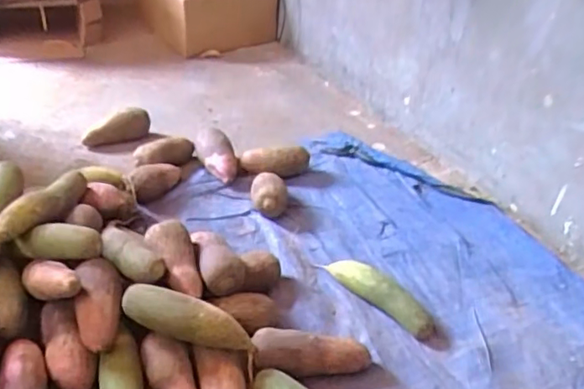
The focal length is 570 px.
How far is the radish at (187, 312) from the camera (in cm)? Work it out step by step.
Edges: (122, 296), (251, 342)
Real size ~ 19.9 cm
Apparent size = sqrt((251 - 122)**2 + (342 - 296)**2) = 137 px
Depth = focal length * real size / apparent size = 570 * 19.9 / 137 = 82.8 cm
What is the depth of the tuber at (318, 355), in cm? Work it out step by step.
Edges: (251, 341), (371, 359)
Real size ~ 18.0 cm
Apparent size = sqrt((371 - 251)**2 + (359 - 341)**2) = 121 px
Depth = focal length * real size / apparent size = 570 * 18.0 / 121 = 84.8 cm
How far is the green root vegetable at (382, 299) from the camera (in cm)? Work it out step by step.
Edges: (336, 261), (435, 331)
Real size ~ 20.6 cm
Apparent size = sqrt((435 - 336)**2 + (331 - 261)**2) = 121 px
Depth = focal length * real size / apparent size = 570 * 20.6 / 121 = 97.0 cm
